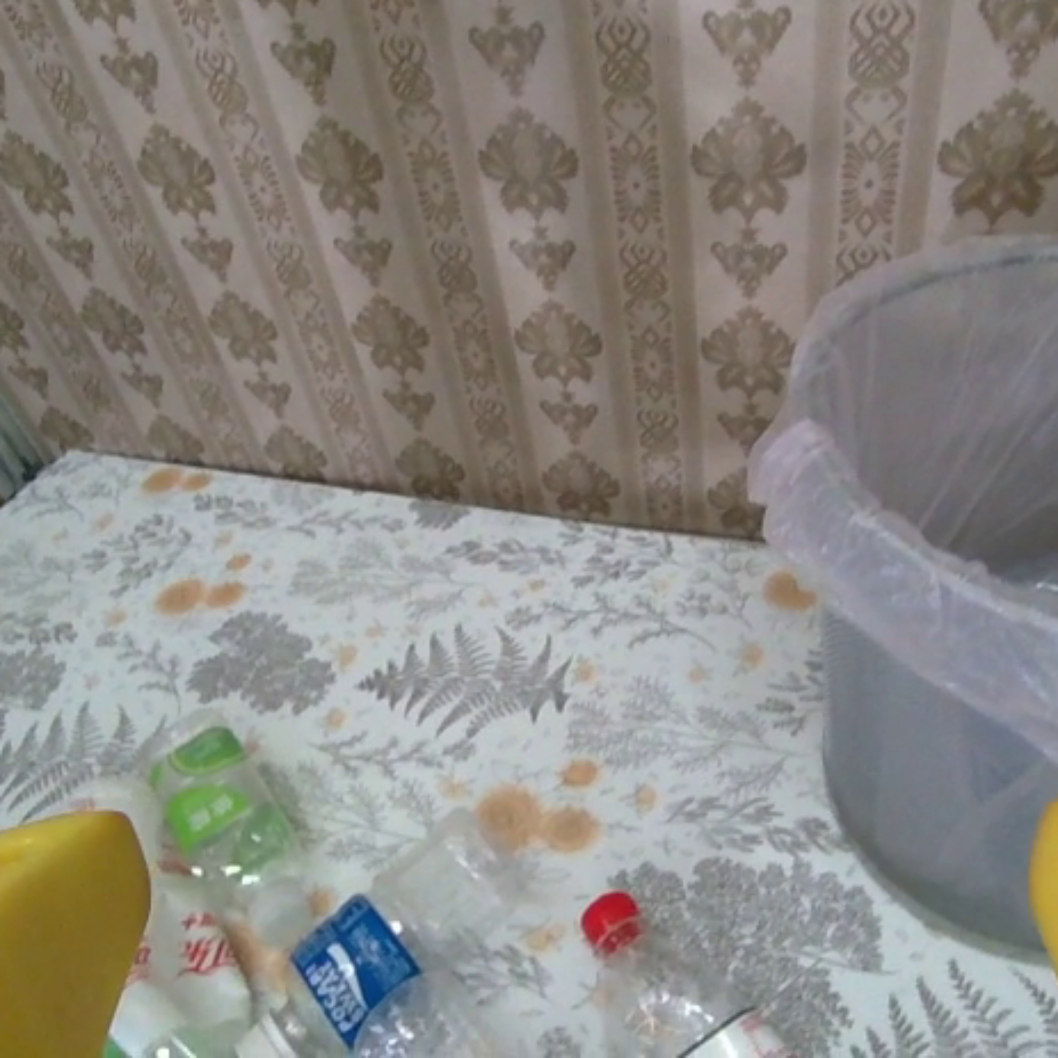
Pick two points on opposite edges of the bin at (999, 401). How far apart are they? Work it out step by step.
Actual size ≈ 35.0 cm
Edges: (1026, 238), (1026, 944)
Apparent size = 944 - 238 = 706 px
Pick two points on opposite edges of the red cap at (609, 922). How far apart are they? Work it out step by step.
Actual size ≈ 3.0 cm
Edges: (586, 934), (637, 908)
Apparent size = √((637 - 586)² + (934 - 908)²) = 57 px
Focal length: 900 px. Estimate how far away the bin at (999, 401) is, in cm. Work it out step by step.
Distance from the camera = focal length · actual size / apparent size = 900 · 35.0 / 706 = 44.6 cm
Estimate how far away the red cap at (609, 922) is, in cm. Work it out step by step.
Distance from the camera = focal length · actual size / apparent size = 900 · 3.0 / 57 = 47.4 cm
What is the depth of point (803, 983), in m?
0.464
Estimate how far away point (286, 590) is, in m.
0.738
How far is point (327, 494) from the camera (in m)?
0.826
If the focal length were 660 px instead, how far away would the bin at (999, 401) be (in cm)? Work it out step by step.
Distance from the camera = focal length · actual size / apparent size = 660 · 35.0 / 706 = 32.7 cm
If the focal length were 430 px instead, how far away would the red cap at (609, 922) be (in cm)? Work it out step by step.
Distance from the camera = focal length · actual size / apparent size = 430 · 3.0 / 57 = 22.6 cm
